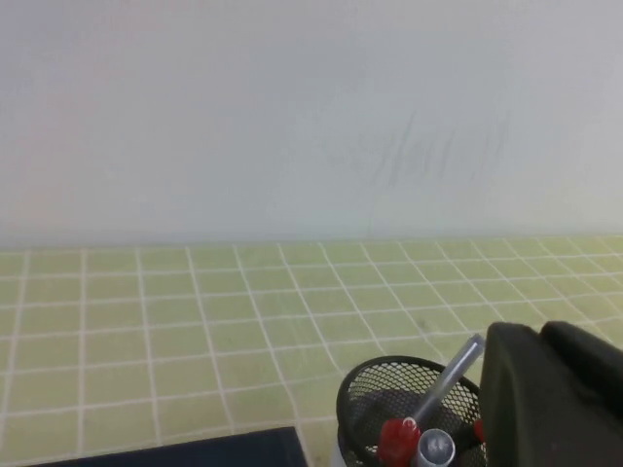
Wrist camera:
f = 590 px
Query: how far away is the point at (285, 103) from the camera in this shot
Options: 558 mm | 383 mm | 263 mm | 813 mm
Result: 558 mm
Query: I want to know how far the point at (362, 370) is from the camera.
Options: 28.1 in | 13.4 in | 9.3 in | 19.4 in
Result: 13.4 in
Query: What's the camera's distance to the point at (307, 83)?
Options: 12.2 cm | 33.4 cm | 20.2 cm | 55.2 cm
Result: 55.2 cm
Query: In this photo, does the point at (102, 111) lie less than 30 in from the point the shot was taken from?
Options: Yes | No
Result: Yes
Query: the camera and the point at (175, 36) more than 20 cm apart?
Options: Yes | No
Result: Yes
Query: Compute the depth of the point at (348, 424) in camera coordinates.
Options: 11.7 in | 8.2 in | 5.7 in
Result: 11.7 in
